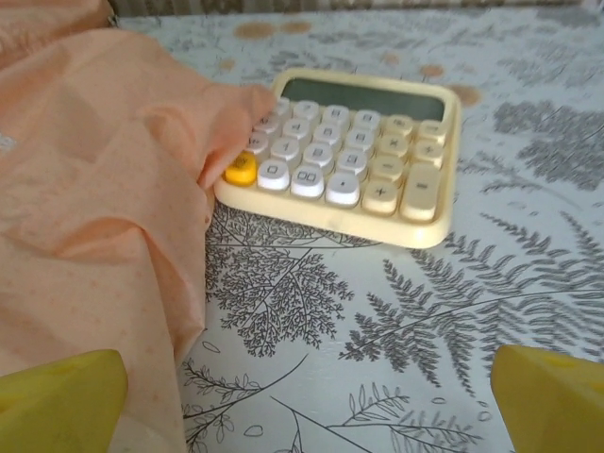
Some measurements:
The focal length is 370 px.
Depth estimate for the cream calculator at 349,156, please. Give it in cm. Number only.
19.5
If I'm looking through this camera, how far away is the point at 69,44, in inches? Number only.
10.6
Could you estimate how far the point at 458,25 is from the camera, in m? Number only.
0.347
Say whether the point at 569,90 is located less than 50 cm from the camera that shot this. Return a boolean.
true
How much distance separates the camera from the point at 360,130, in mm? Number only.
208
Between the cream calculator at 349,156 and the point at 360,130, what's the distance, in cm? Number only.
2.3
